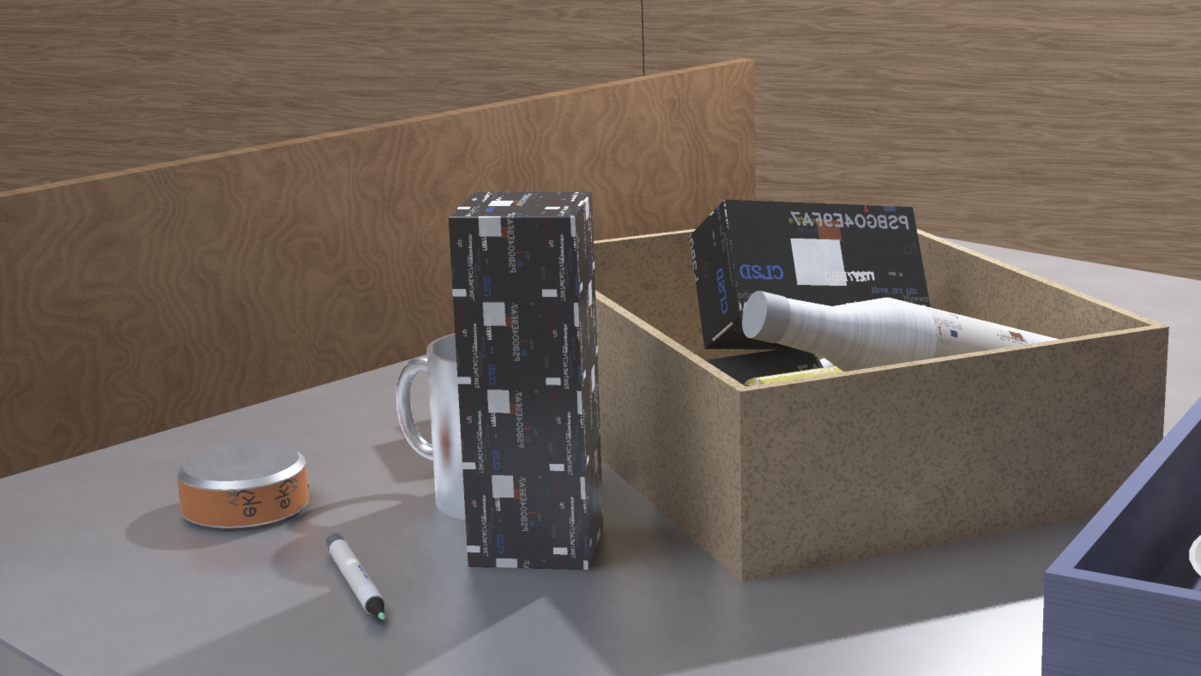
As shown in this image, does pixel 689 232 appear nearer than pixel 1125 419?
No

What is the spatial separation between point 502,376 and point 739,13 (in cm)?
286.3

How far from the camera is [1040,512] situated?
119.2 cm

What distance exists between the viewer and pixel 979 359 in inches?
45.12

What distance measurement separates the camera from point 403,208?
178.3cm

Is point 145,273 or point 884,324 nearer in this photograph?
point 884,324

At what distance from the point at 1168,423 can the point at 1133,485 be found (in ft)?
1.133

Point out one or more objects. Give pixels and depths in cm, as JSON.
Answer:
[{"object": "marker", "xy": [356, 576], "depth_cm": 112.3}, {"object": "can", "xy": [243, 486], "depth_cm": 122.0}]

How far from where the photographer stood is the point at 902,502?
115.2 cm

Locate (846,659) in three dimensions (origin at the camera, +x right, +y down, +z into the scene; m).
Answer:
(0.134, 0.175, 1.021)

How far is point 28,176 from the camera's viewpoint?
15.595ft

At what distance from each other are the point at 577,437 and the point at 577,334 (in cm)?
6.4

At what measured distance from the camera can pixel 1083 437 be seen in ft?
3.902

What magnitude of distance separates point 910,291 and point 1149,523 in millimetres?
318

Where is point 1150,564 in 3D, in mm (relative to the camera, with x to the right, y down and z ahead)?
(319, 132, 1087)

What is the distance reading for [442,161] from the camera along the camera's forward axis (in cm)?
180.7

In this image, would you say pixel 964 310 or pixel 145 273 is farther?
pixel 145 273

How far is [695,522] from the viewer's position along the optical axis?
1184 mm
